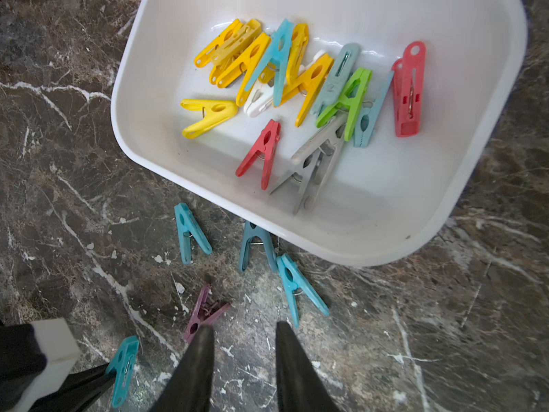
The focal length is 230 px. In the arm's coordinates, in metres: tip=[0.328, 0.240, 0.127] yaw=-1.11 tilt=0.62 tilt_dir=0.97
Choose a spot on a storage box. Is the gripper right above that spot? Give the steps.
Storage box: at (143, 142)
Spot straight below the gripper: (284, 277)
Error right in the image ~ -0.117 m
Error up in the image ~ 0.107 m
Image right, in the arm's axes = (cos(yaw), sin(yaw)) = (cos(-1.11), sin(-1.11)) = (0.445, -0.896)
Image up, in the arm's axes = (-sin(yaw), cos(yaw)) = (0.896, 0.445)
Move = error right * image right + error up * image up = -0.117 * (0.445, -0.896) + 0.107 * (0.896, 0.445) = (0.044, 0.152) m
Target = tip + move = (0.328, 0.240) + (0.044, 0.152) = (0.372, 0.392) m
Length of the move = sqrt(0.044**2 + 0.152**2) = 0.158 m
Lined up (within 0.02 m)? 0.158 >= 0.02, so no
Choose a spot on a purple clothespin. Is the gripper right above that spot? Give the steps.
Purple clothespin: at (203, 313)
Spot straight below the gripper: (284, 277)
Error right in the image ~ -0.080 m
Error up in the image ~ -0.040 m
Image right, in the arm's axes = (cos(yaw), sin(yaw)) = (cos(-1.11), sin(-1.11)) = (0.445, -0.896)
Image up, in the arm's axes = (-sin(yaw), cos(yaw)) = (0.896, 0.445)
Move = error right * image right + error up * image up = -0.080 * (0.445, -0.896) + (-0.040) * (0.896, 0.445) = (-0.071, 0.054) m
Target = tip + move = (0.328, 0.240) + (-0.071, 0.054) = (0.257, 0.294) m
Length of the move = sqrt((-0.071)**2 + 0.054**2) = 0.089 m
Lined up (within 0.02 m)? 0.089 >= 0.02, so no
